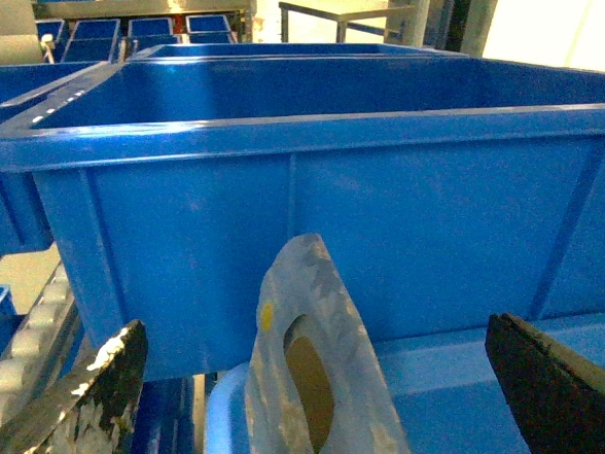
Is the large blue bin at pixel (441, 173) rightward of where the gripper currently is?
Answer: Yes.
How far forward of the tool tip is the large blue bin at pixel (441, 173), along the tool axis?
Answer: Only counting the approach direction, the large blue bin at pixel (441, 173) is forward of the fingertip plane by 14.5 centimetres.
